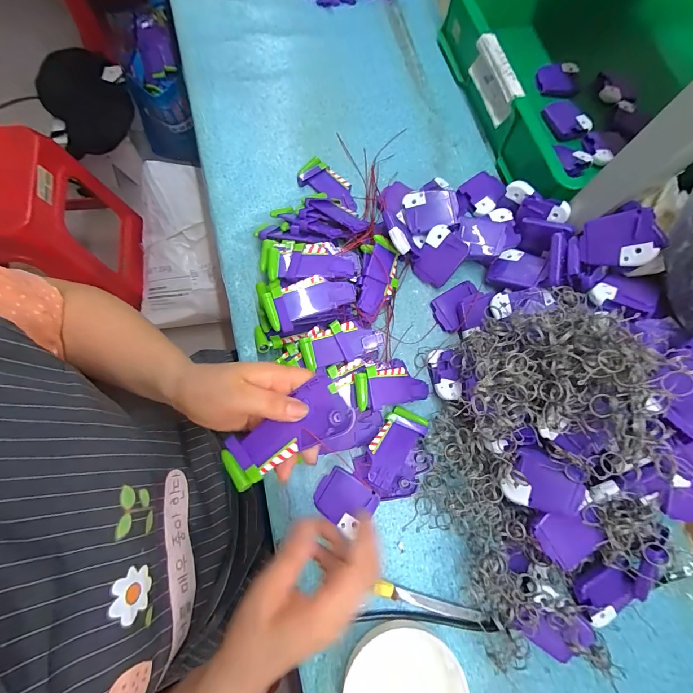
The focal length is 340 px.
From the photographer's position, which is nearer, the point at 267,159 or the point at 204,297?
the point at 267,159

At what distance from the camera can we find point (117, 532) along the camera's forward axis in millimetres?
242

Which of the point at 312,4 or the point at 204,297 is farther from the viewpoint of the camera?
the point at 204,297

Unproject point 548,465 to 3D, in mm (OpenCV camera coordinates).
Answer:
(186, 109, 315)

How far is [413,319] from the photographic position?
41.3 centimetres

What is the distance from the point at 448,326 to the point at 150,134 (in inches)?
53.26

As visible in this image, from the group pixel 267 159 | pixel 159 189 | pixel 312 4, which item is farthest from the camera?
pixel 159 189

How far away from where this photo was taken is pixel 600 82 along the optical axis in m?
0.504

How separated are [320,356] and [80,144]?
139.1cm

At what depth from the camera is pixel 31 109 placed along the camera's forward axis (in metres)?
1.070

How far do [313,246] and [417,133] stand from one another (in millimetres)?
257

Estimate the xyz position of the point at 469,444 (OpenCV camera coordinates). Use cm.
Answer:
(12.3, 9.8, 34.2)

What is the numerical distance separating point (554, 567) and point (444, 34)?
700 millimetres

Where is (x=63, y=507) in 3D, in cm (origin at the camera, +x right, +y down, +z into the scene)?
(-18.3, 10.4, 22.0)

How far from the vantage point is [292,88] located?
0.491 metres

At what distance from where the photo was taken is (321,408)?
289 mm

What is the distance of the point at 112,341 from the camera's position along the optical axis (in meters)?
0.314

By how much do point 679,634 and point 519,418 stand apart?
0.912 ft

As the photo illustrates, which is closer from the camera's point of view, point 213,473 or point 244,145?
point 213,473

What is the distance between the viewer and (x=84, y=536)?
0.747 feet

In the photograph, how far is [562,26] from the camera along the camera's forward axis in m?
0.538

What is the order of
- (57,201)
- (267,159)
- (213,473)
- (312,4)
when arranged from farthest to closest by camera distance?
(57,201)
(312,4)
(267,159)
(213,473)

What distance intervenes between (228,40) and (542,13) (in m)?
0.474
